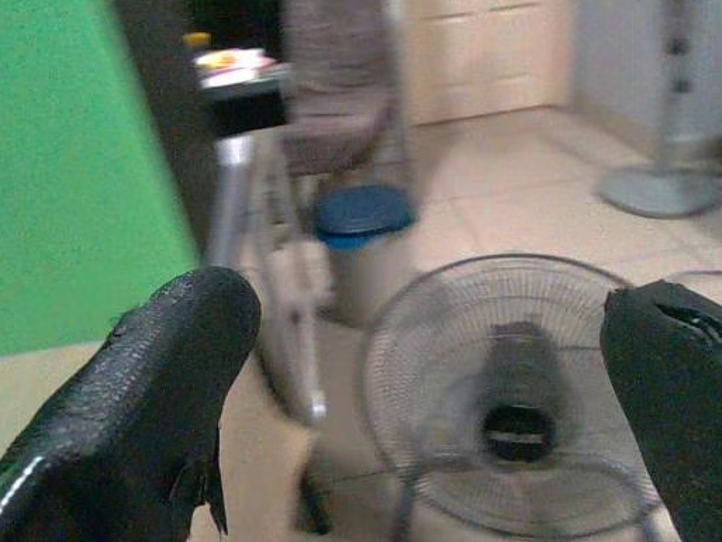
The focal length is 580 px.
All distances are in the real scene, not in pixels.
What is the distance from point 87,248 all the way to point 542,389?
1.938 ft

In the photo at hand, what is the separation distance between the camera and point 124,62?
0.990 feet

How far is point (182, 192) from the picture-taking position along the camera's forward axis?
36.4 centimetres

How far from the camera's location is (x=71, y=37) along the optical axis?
294 millimetres

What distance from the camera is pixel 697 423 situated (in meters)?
0.07

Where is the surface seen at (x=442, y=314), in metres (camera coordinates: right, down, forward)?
(0.111, 0.059, 0.779)

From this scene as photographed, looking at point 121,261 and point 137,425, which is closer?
point 137,425

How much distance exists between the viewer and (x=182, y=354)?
0.240ft

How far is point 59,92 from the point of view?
30.9 cm

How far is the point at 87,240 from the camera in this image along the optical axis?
0.36 meters

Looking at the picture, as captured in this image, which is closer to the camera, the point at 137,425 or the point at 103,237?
the point at 137,425

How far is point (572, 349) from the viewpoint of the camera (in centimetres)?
76.9

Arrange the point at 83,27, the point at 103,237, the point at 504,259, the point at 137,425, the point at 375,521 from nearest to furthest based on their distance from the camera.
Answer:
the point at 137,425
the point at 83,27
the point at 103,237
the point at 504,259
the point at 375,521

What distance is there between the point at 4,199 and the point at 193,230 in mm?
107

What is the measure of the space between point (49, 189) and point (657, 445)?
0.35 meters

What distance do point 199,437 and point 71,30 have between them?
28.6 cm

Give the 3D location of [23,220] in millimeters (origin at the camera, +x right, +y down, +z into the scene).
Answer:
(-202, -30, 349)

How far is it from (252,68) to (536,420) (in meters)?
0.72

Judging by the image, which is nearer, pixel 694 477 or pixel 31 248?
pixel 694 477

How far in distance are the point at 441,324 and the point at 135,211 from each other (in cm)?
51.4

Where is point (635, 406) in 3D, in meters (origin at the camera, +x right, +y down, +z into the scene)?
(0.043, 0.021, 0.090)

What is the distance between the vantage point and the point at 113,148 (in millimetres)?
326

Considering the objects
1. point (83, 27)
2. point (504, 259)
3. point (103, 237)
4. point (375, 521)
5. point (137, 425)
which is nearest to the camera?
point (137, 425)
